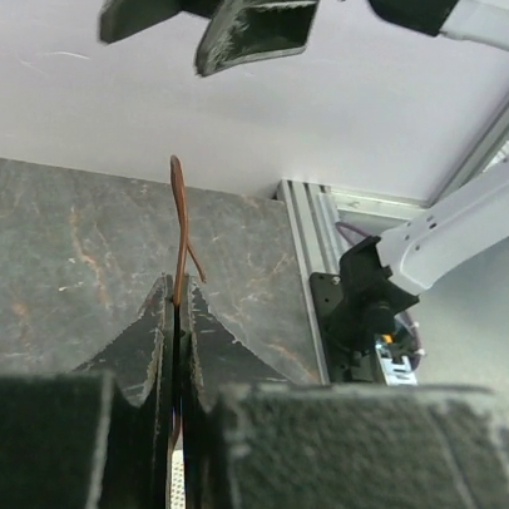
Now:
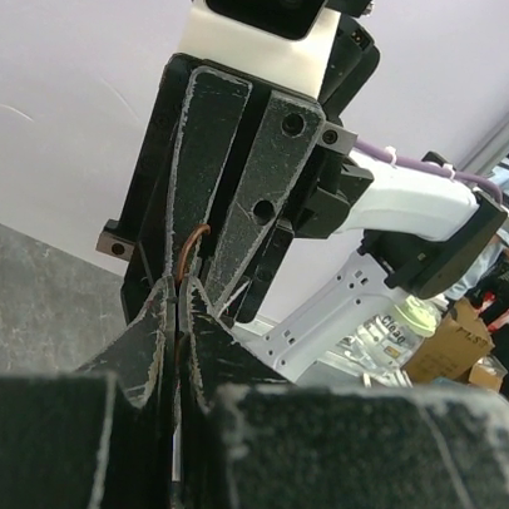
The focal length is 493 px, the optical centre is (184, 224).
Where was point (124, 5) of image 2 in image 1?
out of view
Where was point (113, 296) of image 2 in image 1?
[221, 215]
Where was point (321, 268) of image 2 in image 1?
[443, 128]
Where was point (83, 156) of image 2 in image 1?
[151, 80]
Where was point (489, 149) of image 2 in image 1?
out of view
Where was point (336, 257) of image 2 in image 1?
[459, 111]
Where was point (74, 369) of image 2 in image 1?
on the gripper
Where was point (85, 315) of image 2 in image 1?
[198, 242]
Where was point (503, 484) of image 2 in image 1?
on the gripper
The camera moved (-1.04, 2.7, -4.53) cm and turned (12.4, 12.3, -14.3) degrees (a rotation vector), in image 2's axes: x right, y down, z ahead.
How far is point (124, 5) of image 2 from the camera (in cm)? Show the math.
Same point in image 1: out of view, so can't triangulate
Depth by eye ≈ 65.9 cm
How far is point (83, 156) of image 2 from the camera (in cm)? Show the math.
Same point in image 1: (151, 80)
Lens distortion: small
With the camera's turn undone = (151, 80) rotated by (-12.4, -12.3, 14.3) degrees = (70, 170)
Disparity in y = 170 − 156 = 14 px
Pixels from centre = 170 − 224 = -54 px
Depth = (focal length × move down − pixels from centre × move ahead) / disparity = (493 × 2.7 − (-54) × (-4.53)) / 14 = (1331.1 − 244.62) / 14 = 1086.48 / 14 = 77.6 cm
